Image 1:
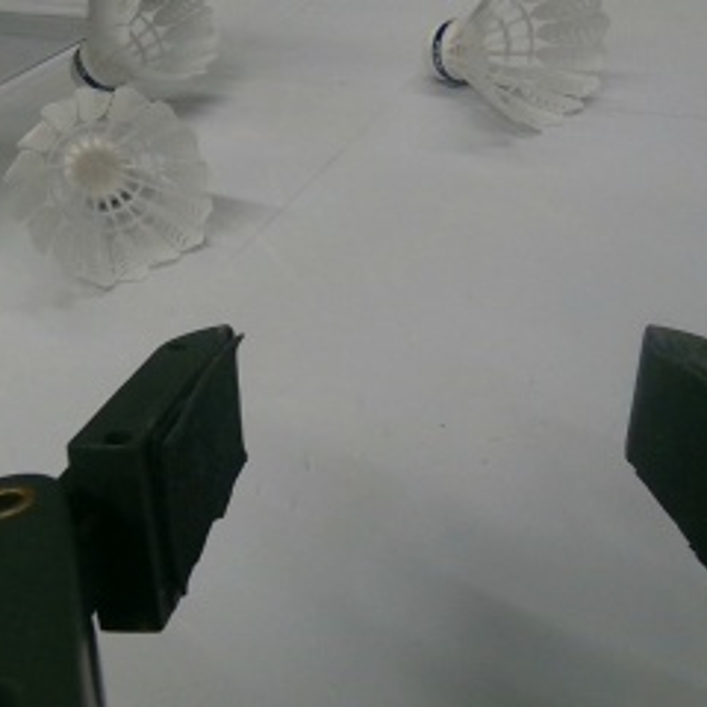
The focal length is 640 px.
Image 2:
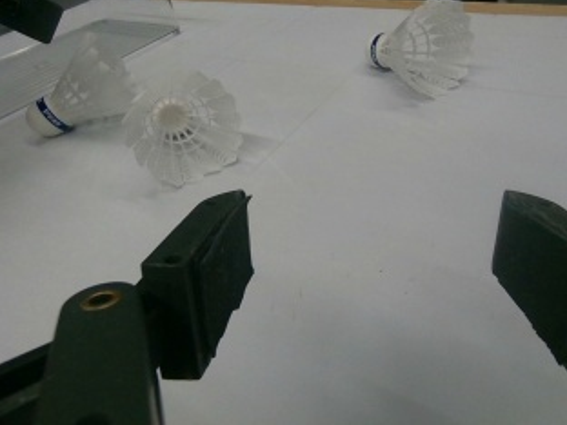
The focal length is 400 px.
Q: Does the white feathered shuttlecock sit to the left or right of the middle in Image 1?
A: left
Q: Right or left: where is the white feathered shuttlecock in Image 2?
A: right
